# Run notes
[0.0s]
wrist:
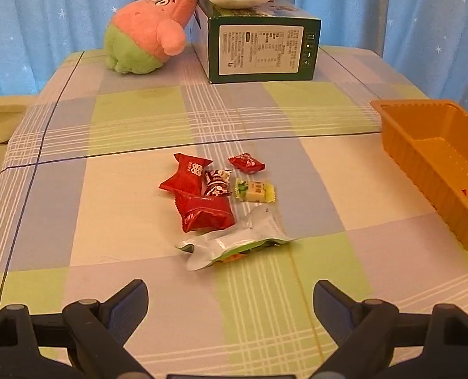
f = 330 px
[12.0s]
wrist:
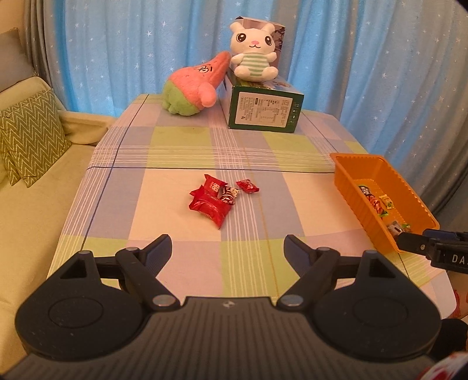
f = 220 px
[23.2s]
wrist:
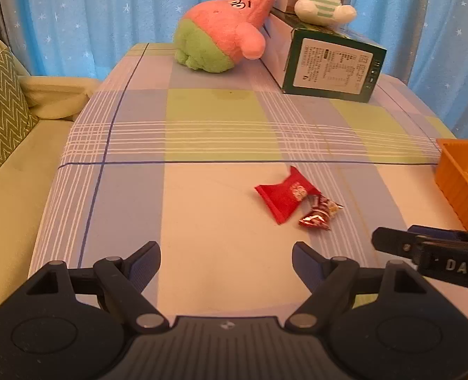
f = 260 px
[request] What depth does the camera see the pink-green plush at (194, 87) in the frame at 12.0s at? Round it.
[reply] It's roughly 55 centimeters from the lens.
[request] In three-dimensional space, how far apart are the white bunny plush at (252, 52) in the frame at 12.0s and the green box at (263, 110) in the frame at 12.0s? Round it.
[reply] It's about 16 centimeters.
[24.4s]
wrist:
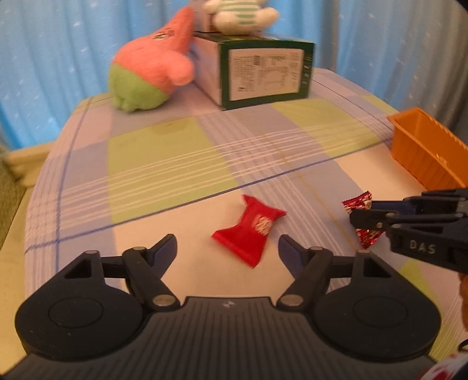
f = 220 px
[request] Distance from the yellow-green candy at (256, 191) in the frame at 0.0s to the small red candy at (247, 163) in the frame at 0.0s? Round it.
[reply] Close to 4 centimeters.
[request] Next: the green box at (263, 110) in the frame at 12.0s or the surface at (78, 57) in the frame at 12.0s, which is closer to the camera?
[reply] The green box at (263, 110) in the frame at 12.0s, it seems.
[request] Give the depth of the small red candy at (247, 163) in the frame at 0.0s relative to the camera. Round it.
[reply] About 39 centimeters from the camera.
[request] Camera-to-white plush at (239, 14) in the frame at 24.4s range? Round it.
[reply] I'd estimate 28 centimeters.
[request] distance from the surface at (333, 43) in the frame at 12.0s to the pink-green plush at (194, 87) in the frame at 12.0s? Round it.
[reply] The distance is about 60 centimeters.
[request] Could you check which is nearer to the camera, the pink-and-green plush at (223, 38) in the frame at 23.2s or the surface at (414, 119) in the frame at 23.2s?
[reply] The pink-and-green plush at (223, 38) in the frame at 23.2s.
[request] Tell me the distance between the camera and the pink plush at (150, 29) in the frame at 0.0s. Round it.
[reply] About 53 centimeters from the camera.
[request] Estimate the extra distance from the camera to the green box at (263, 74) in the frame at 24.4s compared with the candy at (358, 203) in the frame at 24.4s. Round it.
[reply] I'd say 16 centimeters.
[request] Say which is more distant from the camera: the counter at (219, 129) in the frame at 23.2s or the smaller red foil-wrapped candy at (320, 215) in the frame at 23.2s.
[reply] The counter sits farther back.
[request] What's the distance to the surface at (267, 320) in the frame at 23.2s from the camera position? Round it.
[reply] The depth is 6 centimeters.
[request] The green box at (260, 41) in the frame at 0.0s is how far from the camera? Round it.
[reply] About 54 centimeters.
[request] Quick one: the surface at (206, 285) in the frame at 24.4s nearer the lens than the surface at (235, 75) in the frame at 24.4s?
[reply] Yes
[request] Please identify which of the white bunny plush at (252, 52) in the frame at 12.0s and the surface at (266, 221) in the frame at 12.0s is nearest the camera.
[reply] the surface at (266, 221) in the frame at 12.0s
